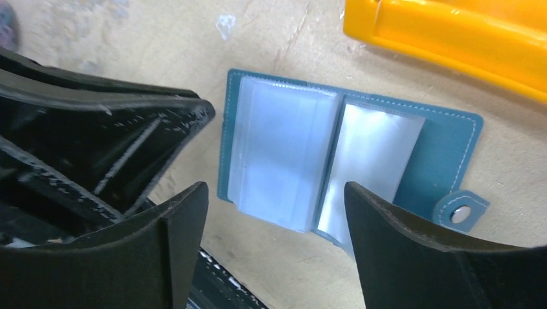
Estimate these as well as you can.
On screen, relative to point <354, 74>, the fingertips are lower.
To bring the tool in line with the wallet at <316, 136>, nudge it right.
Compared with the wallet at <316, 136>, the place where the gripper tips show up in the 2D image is lower.
